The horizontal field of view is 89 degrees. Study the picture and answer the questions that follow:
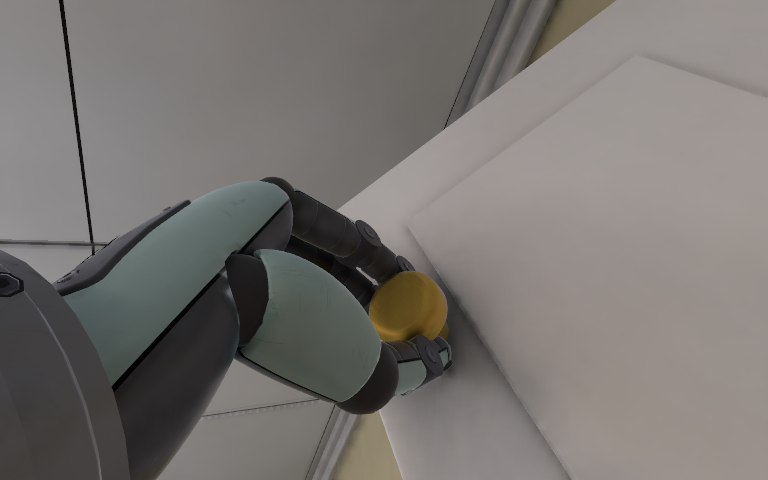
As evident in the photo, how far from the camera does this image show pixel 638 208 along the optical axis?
0.451 ft

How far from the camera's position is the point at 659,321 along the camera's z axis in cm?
11.6

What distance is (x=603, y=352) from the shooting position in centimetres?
11.8

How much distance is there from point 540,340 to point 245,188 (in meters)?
0.103

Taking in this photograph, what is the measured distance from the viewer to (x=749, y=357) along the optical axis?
101 millimetres

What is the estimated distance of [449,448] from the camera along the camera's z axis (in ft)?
0.424

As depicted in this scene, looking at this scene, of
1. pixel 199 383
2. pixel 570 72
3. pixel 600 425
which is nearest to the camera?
pixel 199 383

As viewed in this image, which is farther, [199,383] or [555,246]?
[555,246]

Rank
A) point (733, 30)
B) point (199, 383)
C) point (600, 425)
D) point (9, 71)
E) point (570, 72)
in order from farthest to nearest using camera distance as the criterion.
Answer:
point (9, 71) > point (570, 72) > point (733, 30) > point (600, 425) > point (199, 383)

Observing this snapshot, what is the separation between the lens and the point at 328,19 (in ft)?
1.354

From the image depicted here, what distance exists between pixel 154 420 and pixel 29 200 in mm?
517

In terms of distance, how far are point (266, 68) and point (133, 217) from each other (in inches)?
9.55

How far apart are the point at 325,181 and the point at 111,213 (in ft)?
0.840

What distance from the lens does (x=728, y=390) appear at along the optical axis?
0.327 ft

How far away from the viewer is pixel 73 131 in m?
0.401

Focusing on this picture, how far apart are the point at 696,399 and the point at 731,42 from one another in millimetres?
148

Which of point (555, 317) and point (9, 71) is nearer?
point (555, 317)

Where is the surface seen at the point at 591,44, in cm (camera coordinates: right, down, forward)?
(10.6, -10.0, 20.2)

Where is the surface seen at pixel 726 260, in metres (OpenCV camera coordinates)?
(0.100, 0.006, 0.116)

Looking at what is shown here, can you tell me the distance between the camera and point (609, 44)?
19.5cm

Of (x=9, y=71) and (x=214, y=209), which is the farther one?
(x=9, y=71)

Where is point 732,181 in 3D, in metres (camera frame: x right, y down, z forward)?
(0.112, -0.019, 0.127)

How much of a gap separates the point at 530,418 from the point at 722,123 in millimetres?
123
